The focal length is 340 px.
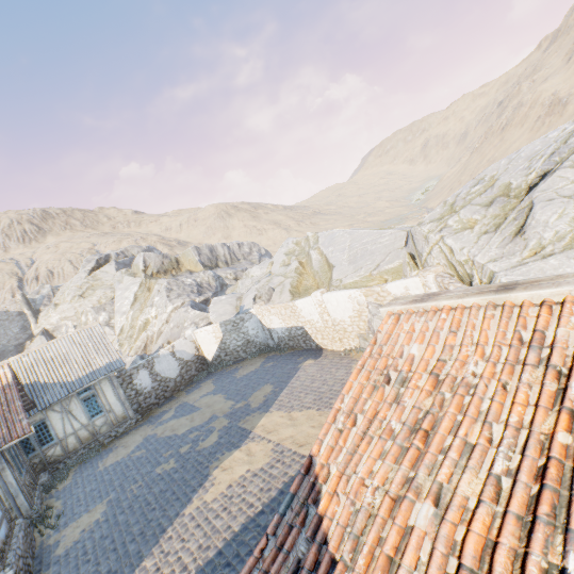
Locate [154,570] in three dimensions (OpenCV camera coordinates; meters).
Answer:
(-3.29, 7.04, 8.64)

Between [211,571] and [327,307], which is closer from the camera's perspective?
[211,571]

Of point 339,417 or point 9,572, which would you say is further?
point 9,572

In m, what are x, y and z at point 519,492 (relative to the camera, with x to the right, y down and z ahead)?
(1.66, 1.47, 2.50)

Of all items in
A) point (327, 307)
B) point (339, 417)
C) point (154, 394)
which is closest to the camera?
point (339, 417)

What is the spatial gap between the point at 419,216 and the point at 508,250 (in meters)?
59.7

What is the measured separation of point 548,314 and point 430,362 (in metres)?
1.26

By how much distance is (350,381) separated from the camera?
4.64m

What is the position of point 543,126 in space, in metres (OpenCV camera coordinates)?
(41.72, -26.16, 55.30)

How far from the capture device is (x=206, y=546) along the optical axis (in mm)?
8676

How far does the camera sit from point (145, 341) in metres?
33.7

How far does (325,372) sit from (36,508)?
13.0 metres

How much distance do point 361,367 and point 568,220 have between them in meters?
9.01

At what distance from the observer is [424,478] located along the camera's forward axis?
3036mm

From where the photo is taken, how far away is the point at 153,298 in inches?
1494

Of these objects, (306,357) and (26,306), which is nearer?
(306,357)

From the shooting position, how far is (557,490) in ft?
7.83

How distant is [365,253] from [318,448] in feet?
56.0

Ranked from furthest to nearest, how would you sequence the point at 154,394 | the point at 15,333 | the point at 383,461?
the point at 15,333
the point at 154,394
the point at 383,461

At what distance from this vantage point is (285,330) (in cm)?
2128

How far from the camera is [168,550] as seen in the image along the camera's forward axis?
9110 mm

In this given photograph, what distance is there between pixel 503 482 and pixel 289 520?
2107 mm

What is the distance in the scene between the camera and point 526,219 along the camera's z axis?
422 inches
